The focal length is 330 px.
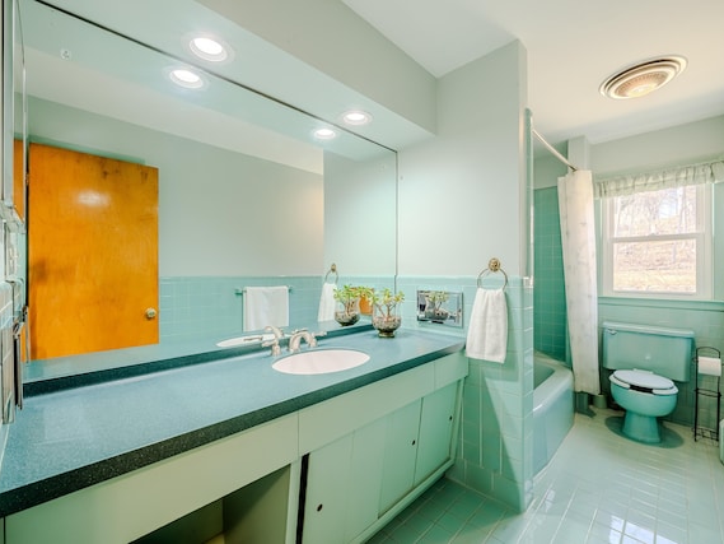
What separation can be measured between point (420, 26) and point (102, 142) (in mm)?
1403

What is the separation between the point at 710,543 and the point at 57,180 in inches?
112

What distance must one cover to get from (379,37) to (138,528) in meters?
1.98

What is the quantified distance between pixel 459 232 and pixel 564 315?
1.93m

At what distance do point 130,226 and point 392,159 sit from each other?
1552 mm

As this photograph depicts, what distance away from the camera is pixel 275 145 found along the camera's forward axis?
1609 mm

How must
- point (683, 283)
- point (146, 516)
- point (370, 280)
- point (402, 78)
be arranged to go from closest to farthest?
1. point (146, 516)
2. point (402, 78)
3. point (370, 280)
4. point (683, 283)

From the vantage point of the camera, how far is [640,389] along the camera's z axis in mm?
2234

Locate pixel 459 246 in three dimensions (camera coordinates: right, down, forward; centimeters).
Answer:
(54, -14, 184)

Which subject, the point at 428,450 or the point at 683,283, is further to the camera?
the point at 683,283

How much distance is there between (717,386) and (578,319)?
0.96m

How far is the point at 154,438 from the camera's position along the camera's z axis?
0.75 m

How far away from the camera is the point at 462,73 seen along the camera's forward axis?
183 centimetres

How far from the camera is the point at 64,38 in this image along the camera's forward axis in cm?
110

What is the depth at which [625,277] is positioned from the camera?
111 inches

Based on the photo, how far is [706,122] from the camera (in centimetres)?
241

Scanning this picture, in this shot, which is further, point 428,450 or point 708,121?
point 708,121

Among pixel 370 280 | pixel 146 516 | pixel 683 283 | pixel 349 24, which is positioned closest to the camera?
pixel 146 516

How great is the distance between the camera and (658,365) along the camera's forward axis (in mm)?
2488

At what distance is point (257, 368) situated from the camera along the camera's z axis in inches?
51.2

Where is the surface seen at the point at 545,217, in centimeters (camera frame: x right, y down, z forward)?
(177, -53, 320)

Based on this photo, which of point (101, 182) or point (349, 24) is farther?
point (349, 24)

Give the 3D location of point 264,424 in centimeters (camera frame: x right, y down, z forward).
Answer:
(-27, 43, 93)
